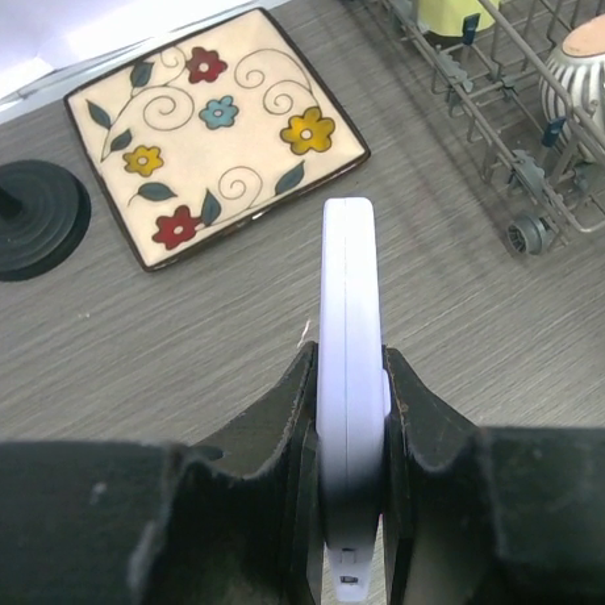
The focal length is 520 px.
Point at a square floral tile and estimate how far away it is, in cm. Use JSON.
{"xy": [221, 125], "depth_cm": 46.0}
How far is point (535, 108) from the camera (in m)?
0.46
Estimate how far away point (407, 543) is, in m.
0.07
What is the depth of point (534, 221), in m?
0.38
